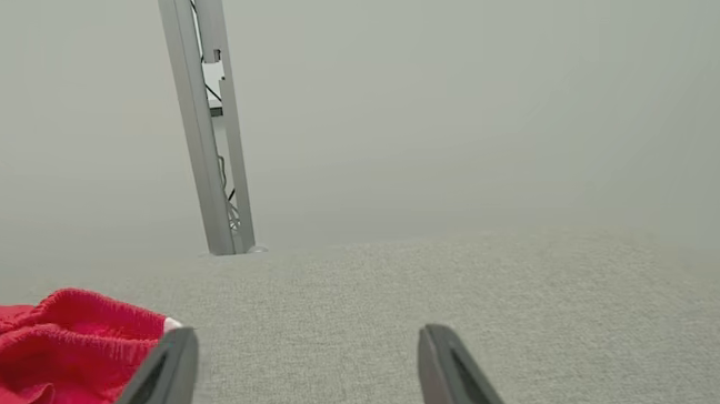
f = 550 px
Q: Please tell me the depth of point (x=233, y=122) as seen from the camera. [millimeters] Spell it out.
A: seven hundred sixteen millimetres
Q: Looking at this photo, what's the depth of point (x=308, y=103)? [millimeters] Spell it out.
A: seven hundred twenty millimetres
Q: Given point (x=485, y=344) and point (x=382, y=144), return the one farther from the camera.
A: point (x=382, y=144)
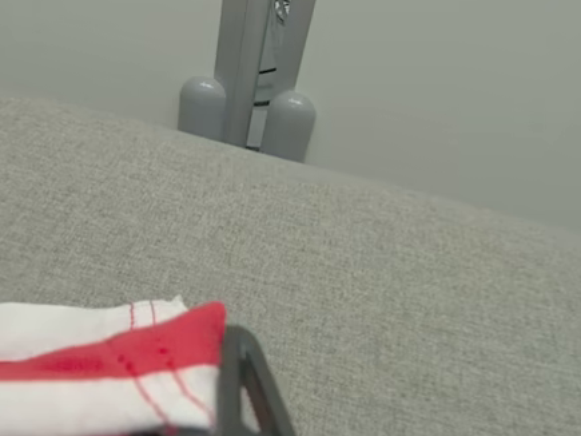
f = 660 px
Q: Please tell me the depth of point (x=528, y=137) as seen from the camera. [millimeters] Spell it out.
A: five hundred forty-six millimetres
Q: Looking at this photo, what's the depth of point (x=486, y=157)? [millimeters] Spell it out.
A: five hundred sixty-three millimetres
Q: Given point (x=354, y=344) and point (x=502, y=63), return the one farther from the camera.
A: point (x=502, y=63)
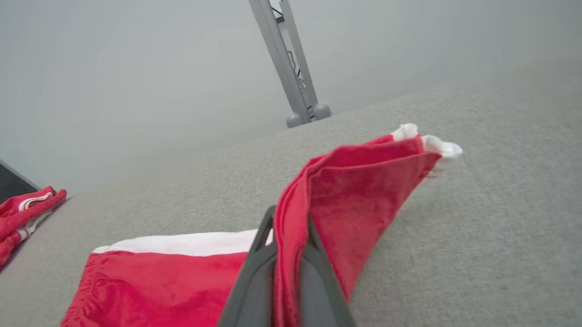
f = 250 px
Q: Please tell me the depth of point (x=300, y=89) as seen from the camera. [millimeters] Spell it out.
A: six hundred thirty-one millimetres
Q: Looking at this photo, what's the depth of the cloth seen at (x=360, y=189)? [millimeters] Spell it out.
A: one hundred thirty-four millimetres
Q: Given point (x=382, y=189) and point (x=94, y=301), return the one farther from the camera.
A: point (x=94, y=301)
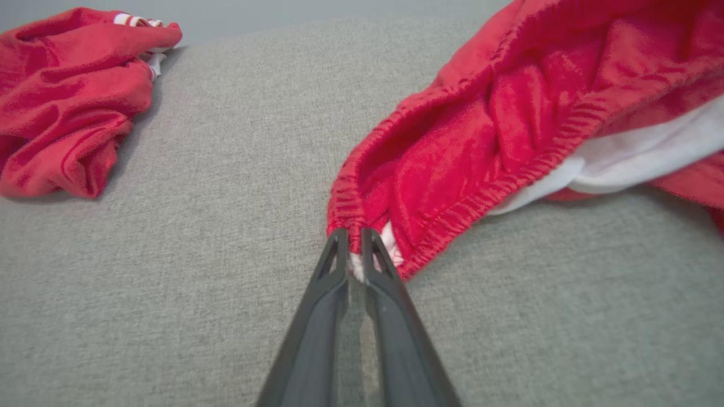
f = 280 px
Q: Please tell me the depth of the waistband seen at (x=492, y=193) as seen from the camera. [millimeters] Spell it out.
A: one hundred nine millimetres
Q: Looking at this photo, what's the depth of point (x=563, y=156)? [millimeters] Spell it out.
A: one hundred six millimetres
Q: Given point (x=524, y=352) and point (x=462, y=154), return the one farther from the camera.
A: point (x=462, y=154)
